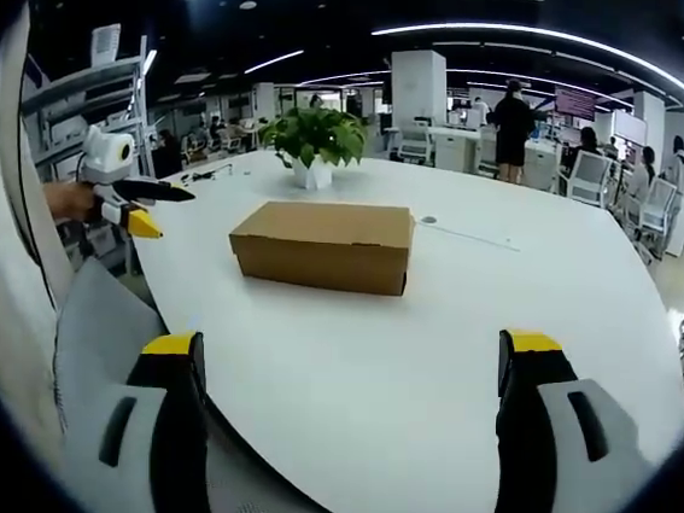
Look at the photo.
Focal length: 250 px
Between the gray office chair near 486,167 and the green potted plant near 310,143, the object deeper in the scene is the gray office chair.
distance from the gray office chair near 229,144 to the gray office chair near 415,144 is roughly 420.7 centimeters
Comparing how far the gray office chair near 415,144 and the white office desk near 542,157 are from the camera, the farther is the gray office chair.
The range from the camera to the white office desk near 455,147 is 292.9 centimeters.
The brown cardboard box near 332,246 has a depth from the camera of 37.2 centimeters.
